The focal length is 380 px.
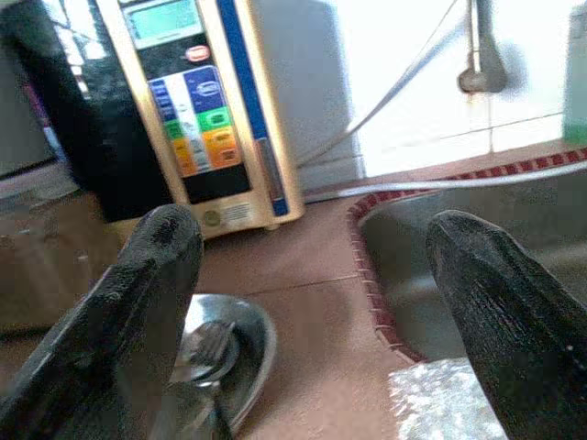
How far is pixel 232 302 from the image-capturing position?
281 millimetres

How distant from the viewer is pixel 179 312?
83 millimetres

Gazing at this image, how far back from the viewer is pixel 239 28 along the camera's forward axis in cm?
34.4

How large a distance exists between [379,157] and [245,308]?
0.363 metres

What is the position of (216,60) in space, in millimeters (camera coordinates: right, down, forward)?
(-77, -151, 352)

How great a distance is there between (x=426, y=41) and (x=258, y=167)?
0.298 m

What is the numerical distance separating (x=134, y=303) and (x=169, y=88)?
1.124ft

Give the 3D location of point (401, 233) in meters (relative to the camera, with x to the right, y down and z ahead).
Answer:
(0.140, 0.021, 0.491)

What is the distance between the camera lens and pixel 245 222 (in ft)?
1.358

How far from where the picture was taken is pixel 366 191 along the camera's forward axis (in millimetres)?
498

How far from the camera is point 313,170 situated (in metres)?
0.561

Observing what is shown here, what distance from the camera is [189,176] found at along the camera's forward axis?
0.392m

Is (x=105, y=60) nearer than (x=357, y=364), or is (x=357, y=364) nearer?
(x=357, y=364)

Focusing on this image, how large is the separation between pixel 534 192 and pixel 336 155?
0.268 metres

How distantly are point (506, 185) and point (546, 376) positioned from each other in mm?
472

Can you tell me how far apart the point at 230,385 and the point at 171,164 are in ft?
0.799

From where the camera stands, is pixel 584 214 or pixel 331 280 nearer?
pixel 331 280

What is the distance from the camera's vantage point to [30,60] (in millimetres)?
354

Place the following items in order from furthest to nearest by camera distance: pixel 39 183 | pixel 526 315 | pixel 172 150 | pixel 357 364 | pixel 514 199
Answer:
pixel 514 199, pixel 172 150, pixel 39 183, pixel 357 364, pixel 526 315

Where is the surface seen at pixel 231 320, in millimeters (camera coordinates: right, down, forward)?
(-49, 78, 277)

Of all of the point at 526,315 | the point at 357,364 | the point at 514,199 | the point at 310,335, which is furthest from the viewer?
the point at 514,199

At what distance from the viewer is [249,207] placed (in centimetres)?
40.8
